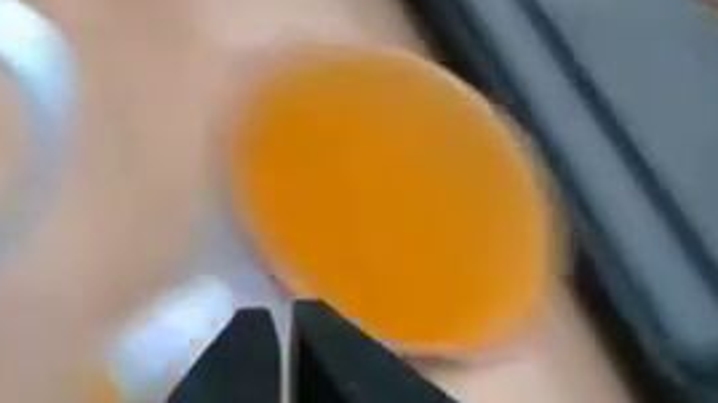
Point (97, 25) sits 31.3 centimetres from the camera.
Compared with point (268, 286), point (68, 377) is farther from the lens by 6.4 centimetres.
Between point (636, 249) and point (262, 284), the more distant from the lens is point (636, 249).
